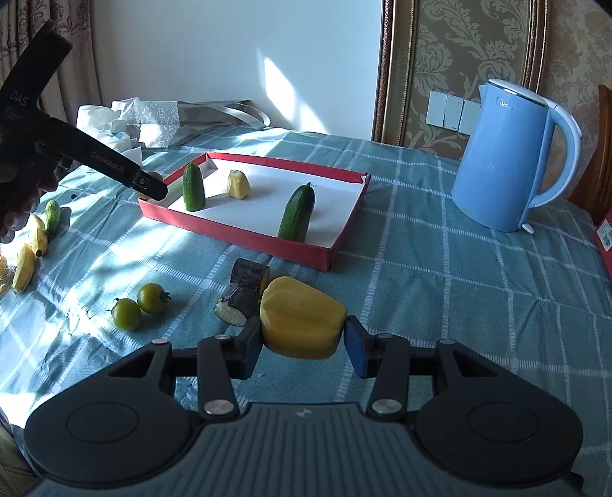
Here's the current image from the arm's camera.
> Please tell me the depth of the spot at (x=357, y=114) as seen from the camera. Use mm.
Roughly 748 millimeters.
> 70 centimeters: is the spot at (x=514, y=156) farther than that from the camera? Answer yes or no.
No
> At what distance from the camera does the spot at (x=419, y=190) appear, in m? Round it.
I'd estimate 0.47 meters.
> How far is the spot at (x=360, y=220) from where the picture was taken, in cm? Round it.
It's roughly 40 centimeters from the lens.
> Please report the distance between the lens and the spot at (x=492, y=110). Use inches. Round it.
It's about 13 inches away.
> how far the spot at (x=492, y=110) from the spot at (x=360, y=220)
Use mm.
About 275 millimeters.
